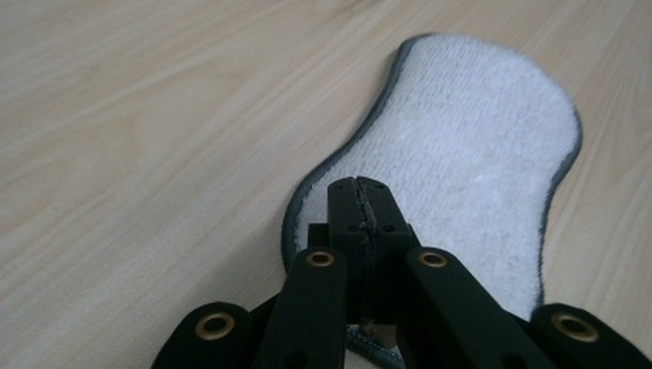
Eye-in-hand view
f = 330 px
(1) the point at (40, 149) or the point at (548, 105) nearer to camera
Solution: The point at (40, 149)
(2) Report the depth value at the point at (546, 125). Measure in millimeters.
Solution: Approximately 174 mm
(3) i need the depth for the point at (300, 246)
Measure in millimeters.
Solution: Approximately 128 mm
